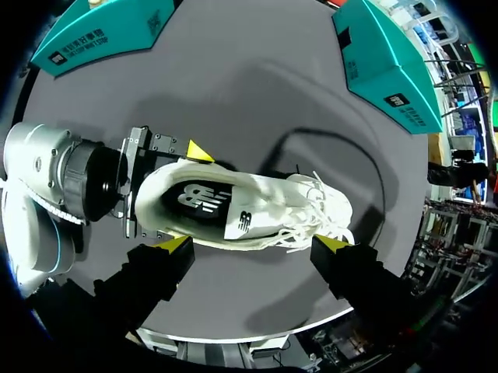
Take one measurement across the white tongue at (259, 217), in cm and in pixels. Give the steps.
Real size ~ 5.8 cm
Edge pixels: (228, 212), (284, 222)
Size in the image = sqrt((284 - 228)**2 + (222 - 212)**2) = 57 px
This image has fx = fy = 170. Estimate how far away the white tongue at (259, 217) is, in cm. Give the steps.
Distance from the camera = focal length * real size / size in the image = 170 * 5.8 / 57 = 17.3 cm
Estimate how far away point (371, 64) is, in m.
0.190
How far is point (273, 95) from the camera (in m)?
0.239
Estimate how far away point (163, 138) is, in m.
0.167
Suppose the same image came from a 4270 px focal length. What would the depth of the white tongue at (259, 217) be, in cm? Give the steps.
Distance from the camera = focal length * real size / size in the image = 4270 * 5.8 / 57 = 434.5 cm
